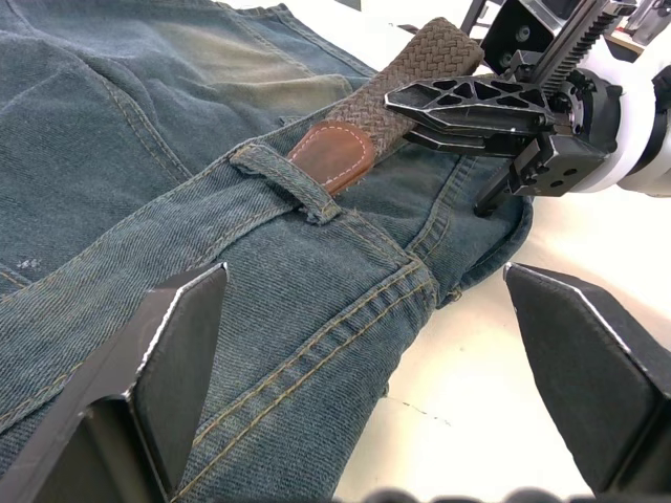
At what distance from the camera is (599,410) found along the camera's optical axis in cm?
6.9

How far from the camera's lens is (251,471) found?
111 millimetres

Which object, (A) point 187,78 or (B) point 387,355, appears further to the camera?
(A) point 187,78

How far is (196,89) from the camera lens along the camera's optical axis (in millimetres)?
265

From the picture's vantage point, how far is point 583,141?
183 millimetres

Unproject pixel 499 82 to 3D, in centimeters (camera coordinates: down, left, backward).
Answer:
(-7.6, -7.8, -19.1)

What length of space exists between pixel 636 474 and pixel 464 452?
9.4cm

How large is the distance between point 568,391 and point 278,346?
0.086 meters

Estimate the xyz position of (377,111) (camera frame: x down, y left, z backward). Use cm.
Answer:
(-6.3, -2.1, -19.3)

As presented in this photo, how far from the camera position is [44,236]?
0.156 meters

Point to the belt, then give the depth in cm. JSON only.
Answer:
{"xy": [438, 55], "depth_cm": 19.9}

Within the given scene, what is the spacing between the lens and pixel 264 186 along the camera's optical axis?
7.09 inches

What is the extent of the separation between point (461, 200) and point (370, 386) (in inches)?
5.46

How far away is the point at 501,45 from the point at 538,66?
0.053 m

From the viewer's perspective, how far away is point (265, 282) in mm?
149

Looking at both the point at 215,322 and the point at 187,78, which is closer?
the point at 215,322

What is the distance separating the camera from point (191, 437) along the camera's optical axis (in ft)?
0.253

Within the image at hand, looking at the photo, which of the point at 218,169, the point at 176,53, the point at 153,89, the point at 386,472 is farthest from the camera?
the point at 176,53
